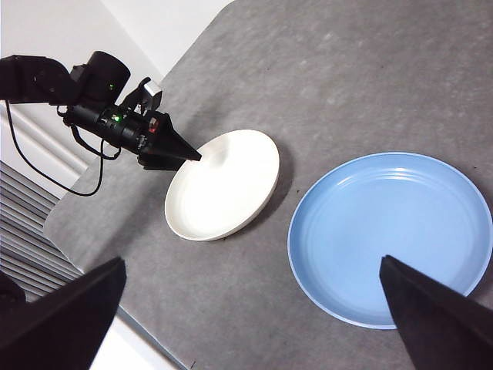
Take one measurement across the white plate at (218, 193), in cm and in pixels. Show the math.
Actual span ≈ 19.1 cm
Opposite edges: (176, 233), (270, 139)
Apparent span = √((270 - 176)² + (233 - 139)²) = 133 px
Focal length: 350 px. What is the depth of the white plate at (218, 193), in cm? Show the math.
Depth = focal length × actual span / apparent span = 350 × 19.1 / 133 = 50.3 cm
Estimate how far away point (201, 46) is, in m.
0.89
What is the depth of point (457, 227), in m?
0.34
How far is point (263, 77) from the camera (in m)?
0.67
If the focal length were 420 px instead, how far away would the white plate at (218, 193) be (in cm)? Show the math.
Depth = focal length × actual span / apparent span = 420 × 19.1 / 133 = 60.3 cm
